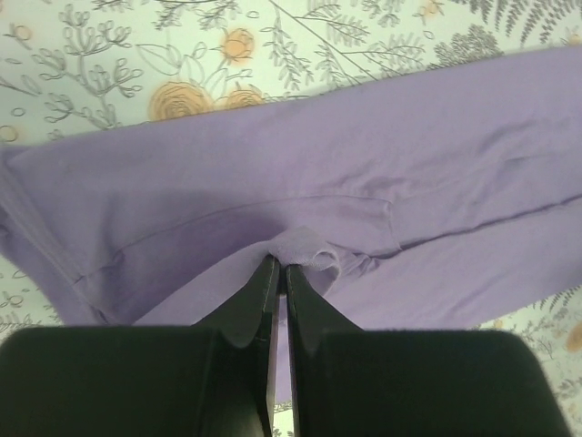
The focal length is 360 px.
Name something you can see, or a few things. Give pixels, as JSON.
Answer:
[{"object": "purple cloth", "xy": [305, 248]}]

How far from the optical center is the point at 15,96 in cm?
19.5

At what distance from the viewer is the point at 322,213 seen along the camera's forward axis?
0.28m

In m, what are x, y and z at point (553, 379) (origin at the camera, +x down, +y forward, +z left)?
(0.203, 0.456, -0.349)

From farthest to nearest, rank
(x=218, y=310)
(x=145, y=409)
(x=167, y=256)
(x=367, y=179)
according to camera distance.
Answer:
(x=367, y=179) > (x=167, y=256) > (x=218, y=310) > (x=145, y=409)

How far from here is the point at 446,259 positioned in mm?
331

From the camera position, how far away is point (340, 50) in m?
0.24

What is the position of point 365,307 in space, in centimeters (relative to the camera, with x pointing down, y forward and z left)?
(7.5, 31.5, -7.2)

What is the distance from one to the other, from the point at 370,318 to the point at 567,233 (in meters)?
0.24

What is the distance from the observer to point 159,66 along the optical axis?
212mm

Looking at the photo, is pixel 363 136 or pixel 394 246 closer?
pixel 363 136

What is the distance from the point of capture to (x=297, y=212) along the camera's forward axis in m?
0.27

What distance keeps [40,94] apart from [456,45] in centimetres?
28.6

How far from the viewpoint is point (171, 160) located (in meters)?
0.23

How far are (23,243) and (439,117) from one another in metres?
0.31

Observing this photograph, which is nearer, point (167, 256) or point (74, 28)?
point (74, 28)

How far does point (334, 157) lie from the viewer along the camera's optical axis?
265 mm

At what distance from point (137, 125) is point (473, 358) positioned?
225 millimetres
